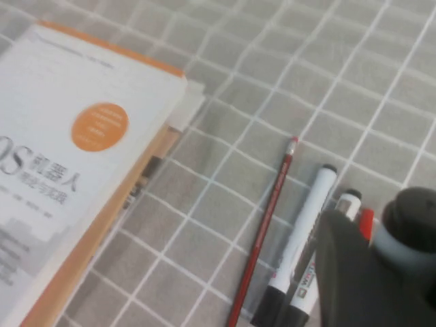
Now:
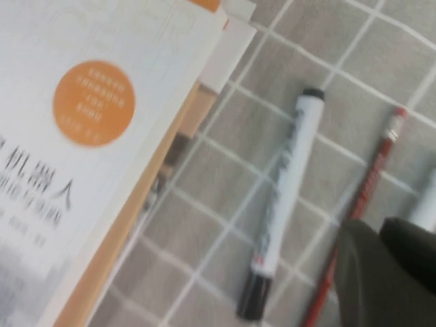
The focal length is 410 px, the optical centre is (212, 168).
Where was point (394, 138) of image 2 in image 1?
[293, 155]
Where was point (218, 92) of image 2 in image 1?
[181, 130]
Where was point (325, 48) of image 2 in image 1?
[247, 107]
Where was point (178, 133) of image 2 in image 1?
[153, 155]
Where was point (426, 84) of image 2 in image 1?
[309, 125]
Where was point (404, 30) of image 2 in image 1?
[293, 97]
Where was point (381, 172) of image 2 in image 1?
[286, 175]
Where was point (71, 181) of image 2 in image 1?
[76, 174]
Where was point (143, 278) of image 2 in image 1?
[119, 260]
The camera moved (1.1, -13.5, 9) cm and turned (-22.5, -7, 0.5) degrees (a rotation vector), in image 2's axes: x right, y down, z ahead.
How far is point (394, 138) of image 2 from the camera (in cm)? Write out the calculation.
Match in image 1: (293, 155)
Lens distortion: small
With the camera's turn undone = (293, 155) rotated by (22.5, 7, -0.5) degrees = (357, -22)
Parallax in y = -22 - 138 = -160 px
Pixels from centre = -22 - 168 = -190 px
Depth = (focal length · move down - pixels from centre · move ahead) / parallax = (410 · (-13.5) - (-190) · 9) / (-160) = (-5535 - (-1710)) / (-160) = -3825 / (-160) = 23.9 cm
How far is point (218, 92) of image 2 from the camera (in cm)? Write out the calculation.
Match in image 1: (181, 130)
Lens distortion: small
With the camera's turn undone = (181, 130) rotated by (22.5, 7, -0.5) degrees = (230, -48)
Parallax in y = -48 - 92 = -140 px
Pixels from centre = -48 - 168 = -216 px
Depth = (focal length · move down - pixels from centre · move ahead) / parallax = (410 · (-13.5) - (-216) · 9) / (-140) = (-5535 - (-1944)) / (-140) = -3591 / (-140) = 25.6 cm
